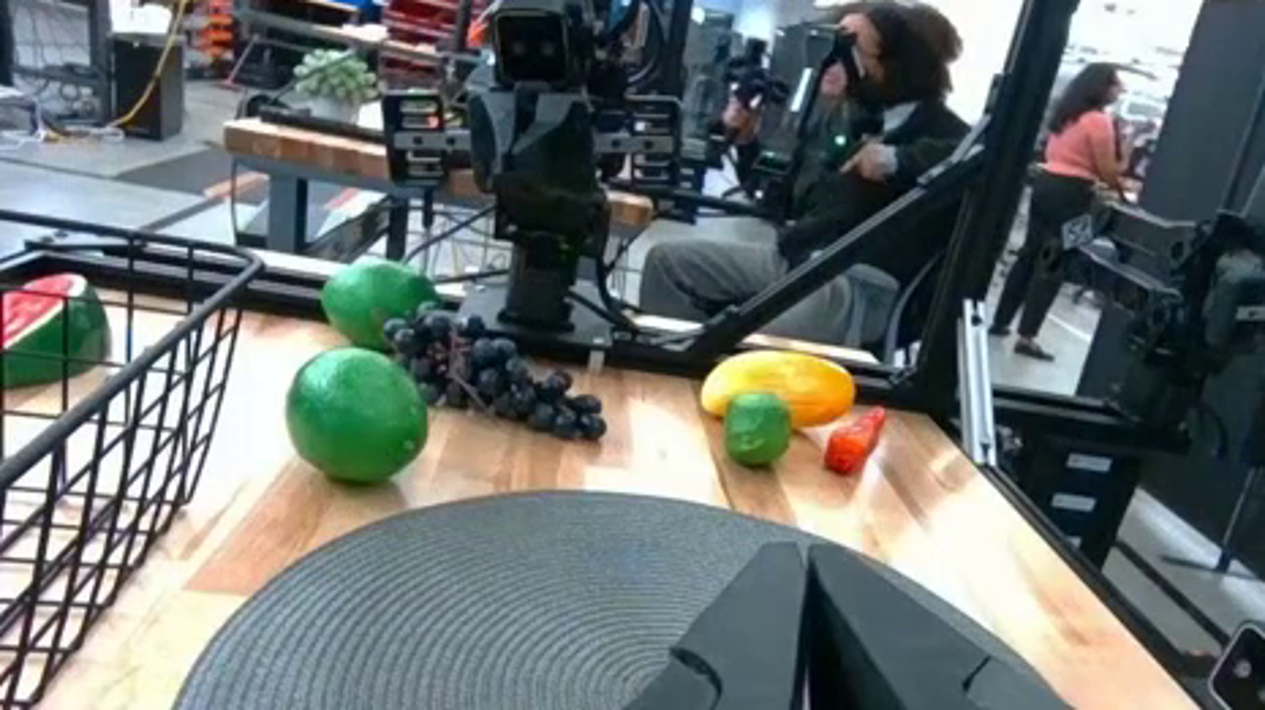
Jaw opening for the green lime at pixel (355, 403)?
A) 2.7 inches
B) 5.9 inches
A
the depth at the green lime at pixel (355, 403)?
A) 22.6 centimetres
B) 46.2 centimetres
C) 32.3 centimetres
B
